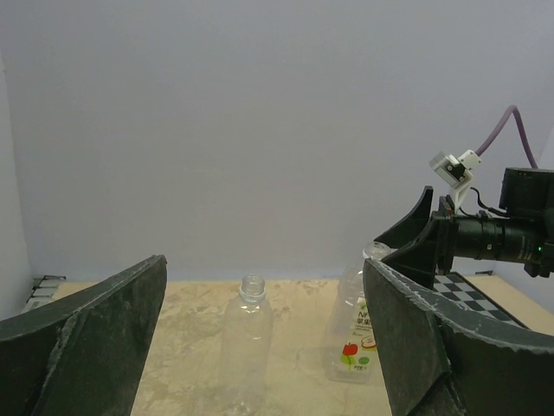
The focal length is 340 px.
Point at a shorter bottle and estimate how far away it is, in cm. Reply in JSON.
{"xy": [248, 314], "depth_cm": 40.2}
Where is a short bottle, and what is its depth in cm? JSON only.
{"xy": [349, 341], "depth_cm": 50.4}
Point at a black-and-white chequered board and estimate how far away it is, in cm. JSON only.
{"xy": [453, 286], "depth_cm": 82.5}
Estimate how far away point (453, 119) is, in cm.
76.6
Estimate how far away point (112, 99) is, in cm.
60.3
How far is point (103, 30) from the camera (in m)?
0.56
